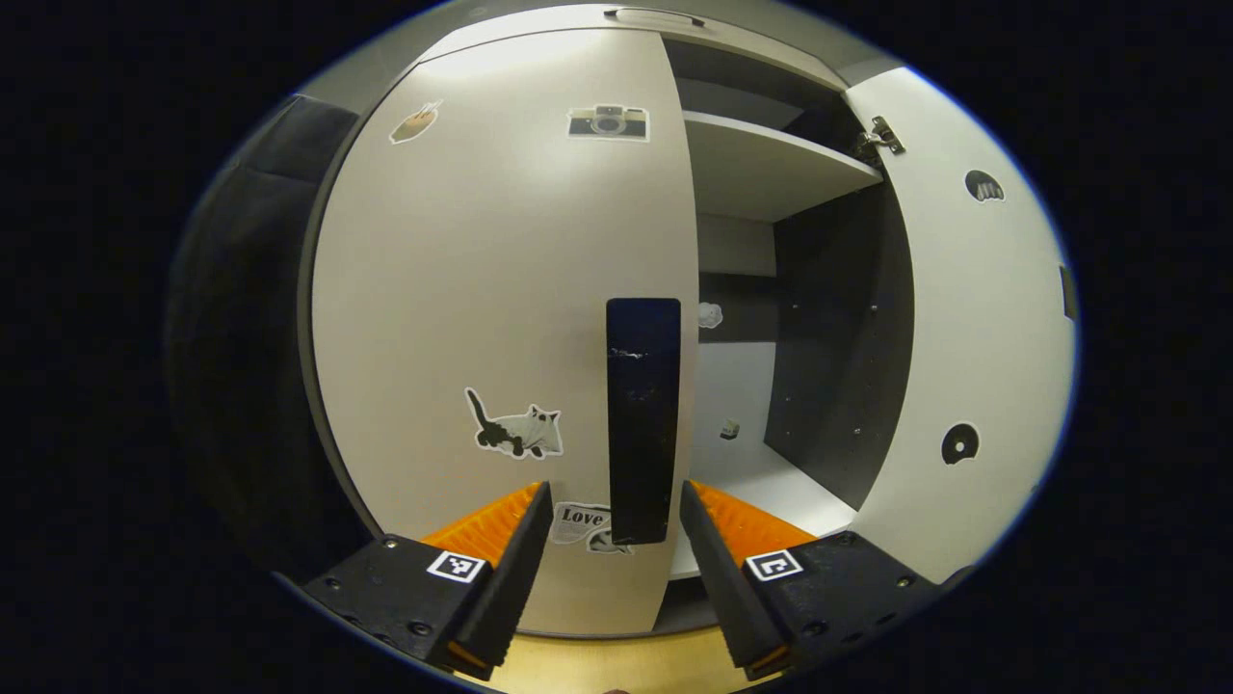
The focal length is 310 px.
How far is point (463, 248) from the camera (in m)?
0.144
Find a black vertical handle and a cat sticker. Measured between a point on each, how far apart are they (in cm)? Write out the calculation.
Black vertical handle: pixel (643, 319), depth ~ 11.7 cm
Cat sticker: pixel (520, 435), depth ~ 16.5 cm
Gap across the image ~ 9.4 cm
Depth gap = 16.5 - 11.7 = 4.8 cm
Straight-line distance = sqrt(gap across the image**2 + depth gap**2) = sqrt(9.4**2 + 4.8**2) = 10.6 cm
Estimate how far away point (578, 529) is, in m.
0.181
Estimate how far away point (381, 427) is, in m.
0.161
